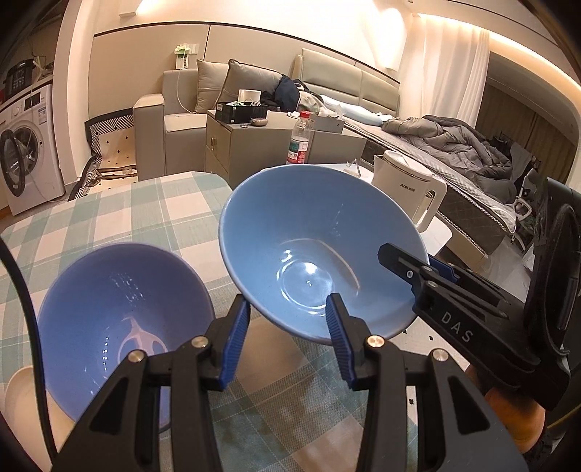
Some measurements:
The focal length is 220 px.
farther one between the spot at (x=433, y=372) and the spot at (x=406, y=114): the spot at (x=406, y=114)
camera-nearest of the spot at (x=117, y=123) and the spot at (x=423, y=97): the spot at (x=117, y=123)
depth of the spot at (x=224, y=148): 78.0 cm
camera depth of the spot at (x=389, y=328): 12.8 cm
